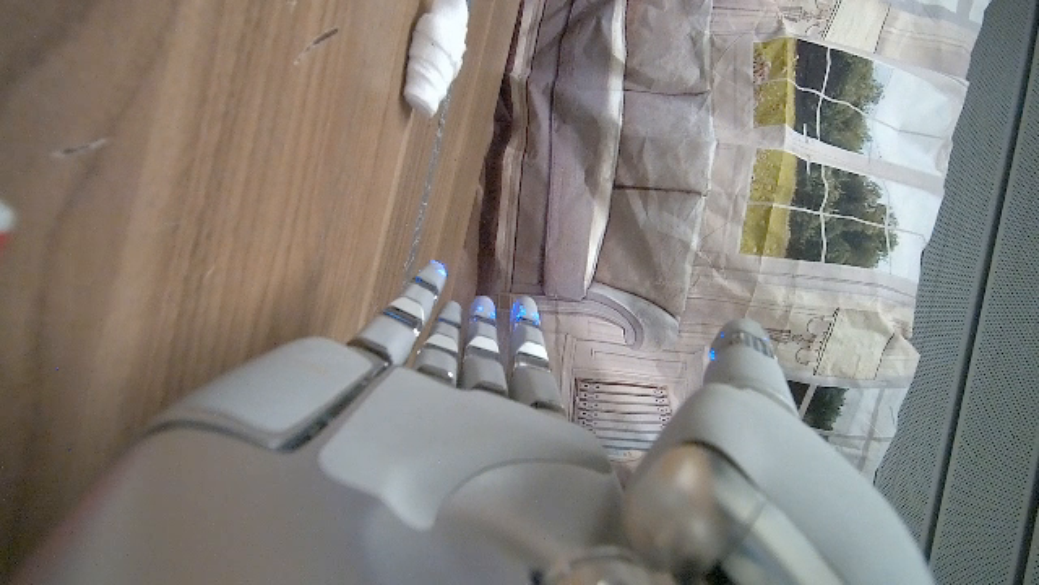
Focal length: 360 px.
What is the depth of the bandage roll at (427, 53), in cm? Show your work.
Actual size ≈ 3.6 cm
Opposite edges: (409, 50), (461, 61)
Apparent size = √((461 − 409)² + (61 − 50)²) = 53 px
Depth = focal length × actual size ÷ apparent size = 360 × 3.6 ÷ 53 = 24.5 cm
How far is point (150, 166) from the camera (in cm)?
10.8
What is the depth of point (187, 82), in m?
0.113
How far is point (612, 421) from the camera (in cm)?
56.8
